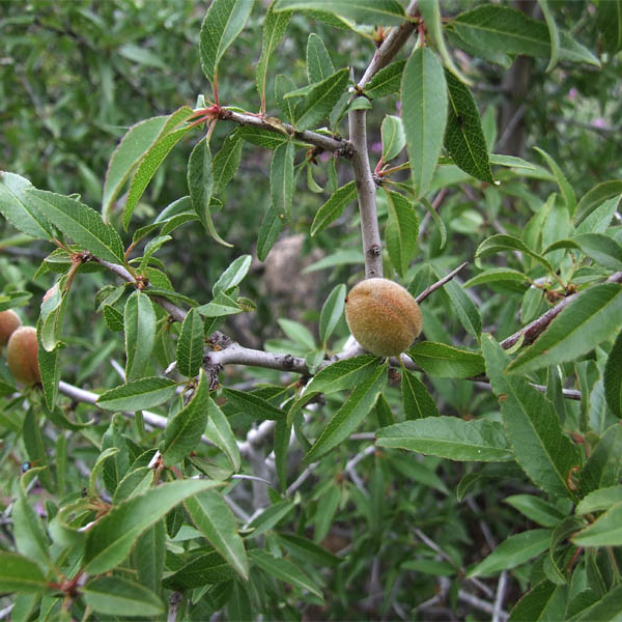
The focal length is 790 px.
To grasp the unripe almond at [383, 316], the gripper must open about 2 cm.
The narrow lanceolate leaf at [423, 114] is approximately 1 cm in width.
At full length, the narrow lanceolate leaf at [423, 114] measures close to 3 cm.
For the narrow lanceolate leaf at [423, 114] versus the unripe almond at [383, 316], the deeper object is the unripe almond.
